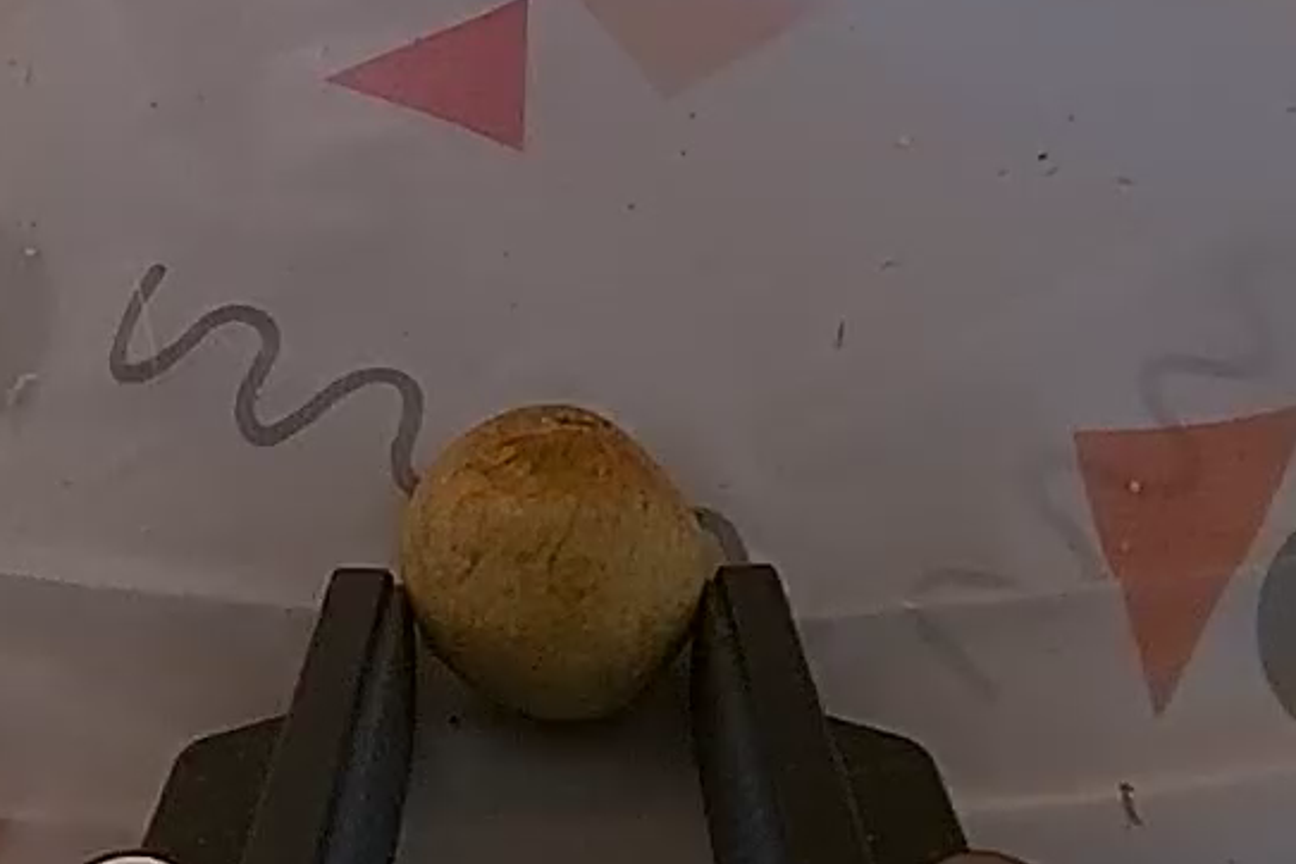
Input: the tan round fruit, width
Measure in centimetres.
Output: 2.5 cm
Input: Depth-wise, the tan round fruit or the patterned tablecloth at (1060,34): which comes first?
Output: the tan round fruit
